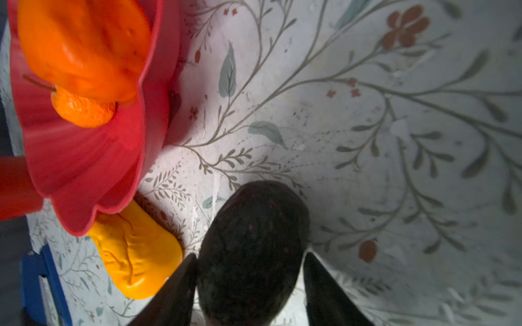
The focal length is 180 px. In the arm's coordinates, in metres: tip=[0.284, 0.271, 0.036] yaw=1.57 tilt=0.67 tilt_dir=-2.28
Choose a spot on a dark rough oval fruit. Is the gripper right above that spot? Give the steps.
Dark rough oval fruit: at (254, 241)
Going straight down, the gripper lands at: (249, 263)
Gap right in the image: about 0.010 m
Gap up in the image: about 0.018 m
Image right, in the arm's axes = (cos(yaw), sin(yaw)) = (cos(1.57), sin(1.57)) = (0.001, 1.000)
Image up, in the arm's axes = (-sin(yaw), cos(yaw)) = (-1.000, 0.001)
Move = gap right * image right + gap up * image up = 0.010 * (0.001, 1.000) + 0.018 * (-1.000, 0.001) = (-0.018, 0.010) m
Target = tip + move = (0.284, 0.271) + (-0.018, 0.010) = (0.266, 0.281) m
Distance to move = sqrt((-0.018)^2 + 0.010^2) = 0.021 m
Lined up (within 0.02 m)? 0.021 >= 0.02, so no
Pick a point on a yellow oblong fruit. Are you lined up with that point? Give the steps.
Yellow oblong fruit: at (140, 251)
Going straight down, the gripper lands at: (249, 263)
Gap right in the image: about -0.089 m
Gap up in the image: about -0.015 m, ignoring height (the point only appears above the landing spot because of the viewpoint)
Image right, in the arm's axes = (cos(yaw), sin(yaw)) = (cos(1.57), sin(1.57)) = (0.001, 1.000)
Image up, in the arm's axes = (-sin(yaw), cos(yaw)) = (-1.000, 0.001)
Move = gap right * image right + gap up * image up = -0.089 * (0.001, 1.000) + (-0.015) * (-1.000, 0.001) = (0.015, -0.089) m
Target = tip + move = (0.284, 0.271) + (0.015, -0.089) = (0.299, 0.182) m
Distance to move = sqrt(0.015^2 + (-0.089)^2) = 0.090 m
Lined up (within 0.02 m)? 0.090 >= 0.02, so no
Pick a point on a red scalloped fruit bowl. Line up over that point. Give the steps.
Red scalloped fruit bowl: at (89, 166)
Going straight down, the gripper lands at: (249, 263)
Gap right in the image: about -0.180 m
Gap up in the image: about 0.039 m
Image right, in the arm's axes = (cos(yaw), sin(yaw)) = (cos(1.57), sin(1.57)) = (0.001, 1.000)
Image up, in the arm's axes = (-sin(yaw), cos(yaw)) = (-1.000, 0.001)
Move = gap right * image right + gap up * image up = -0.180 * (0.001, 1.000) + 0.039 * (-1.000, 0.001) = (-0.039, -0.180) m
Target = tip + move = (0.284, 0.271) + (-0.039, -0.180) = (0.245, 0.091) m
Distance to move = sqrt((-0.039)^2 + (-0.180)^2) = 0.184 m
Lined up to begin with (within 0.02 m)? 0.184 >= 0.02, so no
